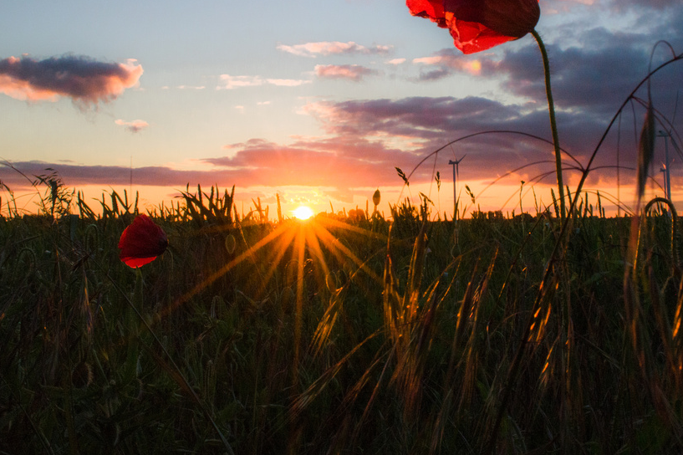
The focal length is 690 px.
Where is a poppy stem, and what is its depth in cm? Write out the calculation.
Location: (552, 125)
Edge pixels: (533, 29), (565, 218)
Apparent size = √((565 − 533)² + (218 − 29)²) = 192 px
Real size ≈ 9.5 cm
Distance from the camera = focal length × real size ÷ apparent size = 690 × 9.5 ÷ 192 = 34.1 cm
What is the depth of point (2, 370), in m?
0.423
